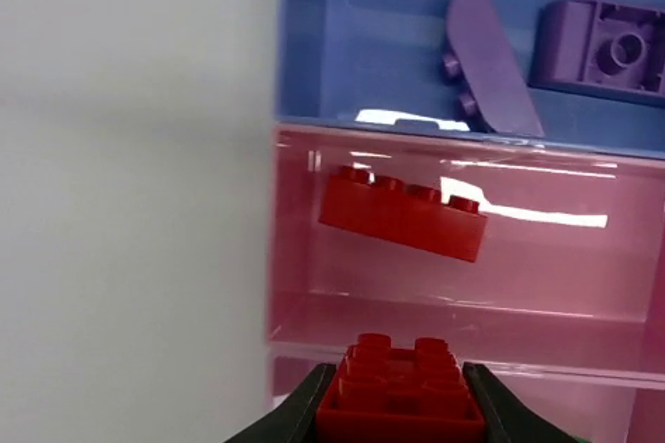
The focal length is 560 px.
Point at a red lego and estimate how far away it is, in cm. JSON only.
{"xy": [385, 208], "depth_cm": 21.4}
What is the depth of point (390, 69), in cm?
23.3
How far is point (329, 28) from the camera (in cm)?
23.0
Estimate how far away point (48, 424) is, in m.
0.272
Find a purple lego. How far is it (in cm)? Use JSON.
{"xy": [606, 49], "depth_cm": 21.3}
